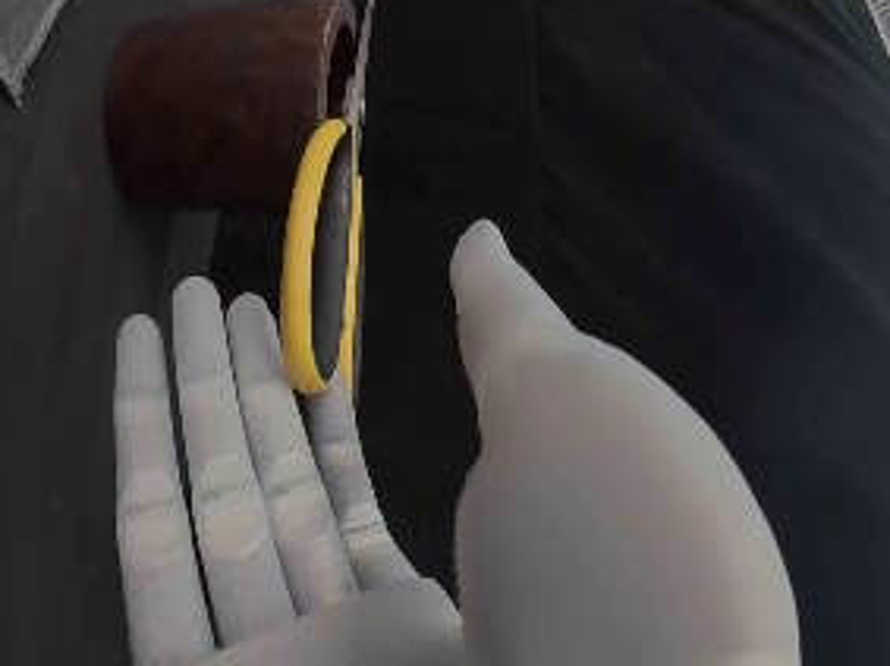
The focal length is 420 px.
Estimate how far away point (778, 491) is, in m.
0.643
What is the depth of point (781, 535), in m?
0.634
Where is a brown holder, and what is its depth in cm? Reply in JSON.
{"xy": [221, 108], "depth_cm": 14.3}
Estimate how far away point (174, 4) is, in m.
0.166
